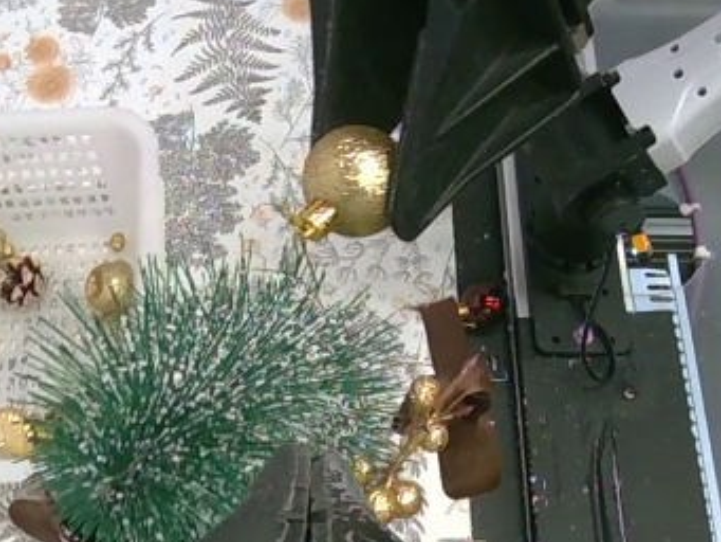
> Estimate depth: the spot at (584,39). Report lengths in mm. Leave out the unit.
294
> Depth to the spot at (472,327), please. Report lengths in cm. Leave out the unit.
63.0
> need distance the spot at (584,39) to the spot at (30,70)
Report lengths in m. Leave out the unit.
0.584
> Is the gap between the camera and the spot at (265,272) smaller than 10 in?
no
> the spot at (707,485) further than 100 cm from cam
no
